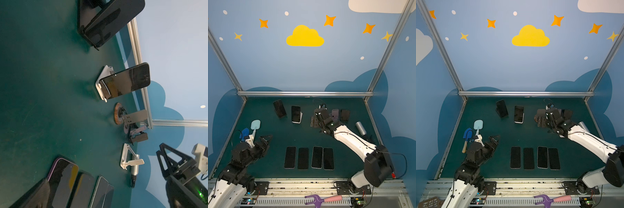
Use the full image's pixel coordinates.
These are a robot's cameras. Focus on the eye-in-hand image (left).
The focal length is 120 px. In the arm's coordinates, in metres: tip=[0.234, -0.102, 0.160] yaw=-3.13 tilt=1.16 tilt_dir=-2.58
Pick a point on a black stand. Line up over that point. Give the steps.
Black stand: at (81, 23)
Where the gripper would land: (9, 157)
Error right in the image: about 0.134 m
Error up in the image: about 0.265 m
Image right, in the arm's axes = (cos(yaw), sin(yaw)) = (cos(-3.13), sin(-3.13)) = (-1.000, -0.012)
Image up, in the arm's axes = (-sin(yaw), cos(yaw)) = (0.012, -1.000)
Move = error right * image right + error up * image up = 0.134 * (-1.000, -0.012) + 0.265 * (0.012, -1.000) = (-0.131, -0.267) m
Target = tip + move = (0.234, -0.102) + (-0.131, -0.267) = (0.103, -0.369) m
Distance to move = sqrt((-0.131)^2 + (-0.267)^2) = 0.297 m
Lined up already (within 0.02 m)? 0.297 >= 0.02, so no
